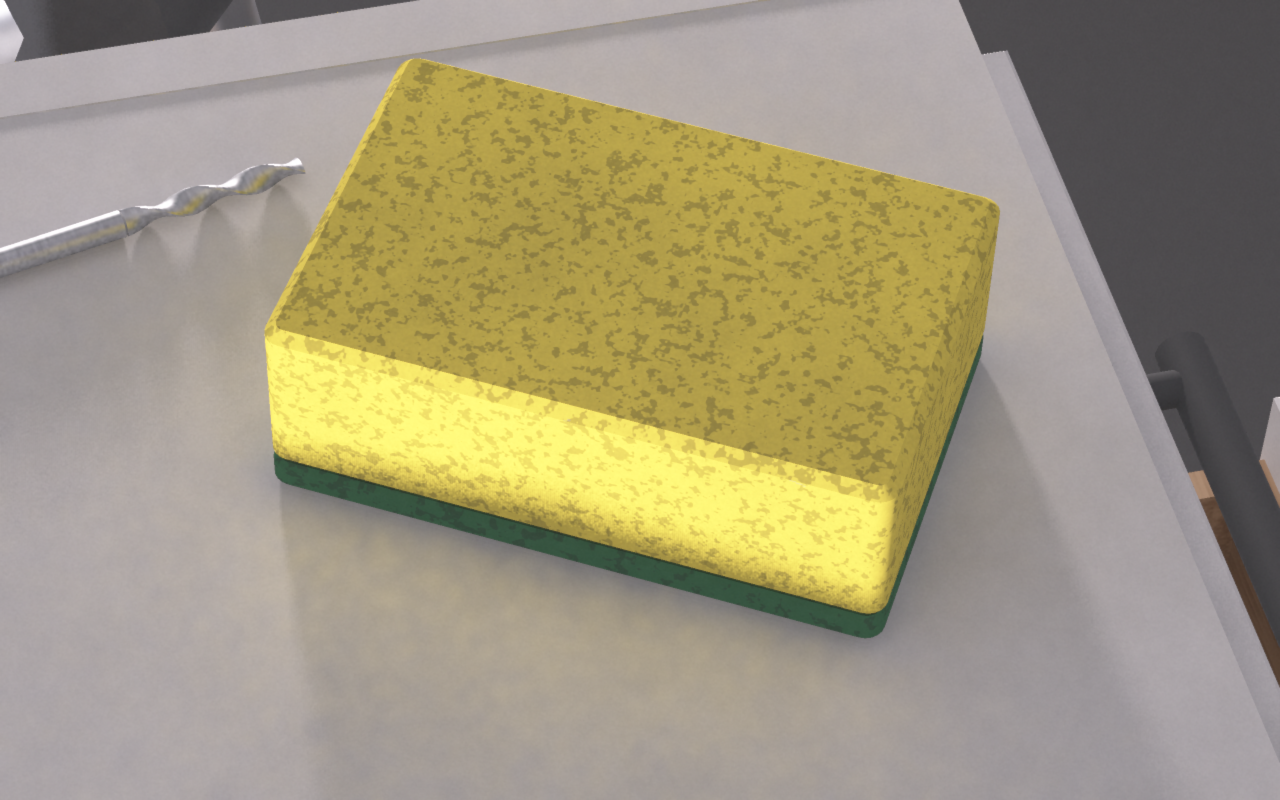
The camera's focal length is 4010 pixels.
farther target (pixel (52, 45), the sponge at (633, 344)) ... pixel (52, 45)
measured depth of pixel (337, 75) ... 0.77m
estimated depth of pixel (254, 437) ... 0.71m
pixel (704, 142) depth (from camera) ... 0.71m
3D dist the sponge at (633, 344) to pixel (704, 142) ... 0.05m
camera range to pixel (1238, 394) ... 2.35m
